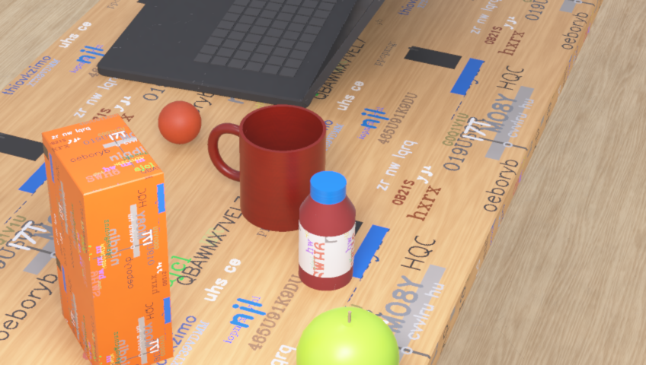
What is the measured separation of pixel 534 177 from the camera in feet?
8.140

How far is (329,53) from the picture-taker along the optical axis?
1.452m

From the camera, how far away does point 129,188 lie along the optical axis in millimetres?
1002

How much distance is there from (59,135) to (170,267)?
209 mm

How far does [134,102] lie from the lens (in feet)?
4.677

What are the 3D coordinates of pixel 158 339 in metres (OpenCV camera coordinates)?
(-0.130, 0.125, 1.097)

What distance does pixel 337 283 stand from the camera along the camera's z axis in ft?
3.892

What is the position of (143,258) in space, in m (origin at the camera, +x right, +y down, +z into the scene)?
(-0.136, 0.057, 1.044)

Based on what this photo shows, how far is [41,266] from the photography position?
120.6 centimetres

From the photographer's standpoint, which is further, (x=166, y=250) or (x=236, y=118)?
(x=236, y=118)

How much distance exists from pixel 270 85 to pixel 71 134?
0.418 meters

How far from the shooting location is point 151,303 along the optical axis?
3.519 feet

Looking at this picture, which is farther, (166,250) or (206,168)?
(206,168)

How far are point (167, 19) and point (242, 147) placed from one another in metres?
0.367

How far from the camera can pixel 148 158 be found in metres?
1.023

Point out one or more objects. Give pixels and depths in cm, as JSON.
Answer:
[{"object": "mug", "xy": [272, 171], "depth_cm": 121.6}, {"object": "bottle", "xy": [327, 233], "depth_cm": 115.2}]

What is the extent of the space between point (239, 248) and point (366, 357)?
24.0 centimetres
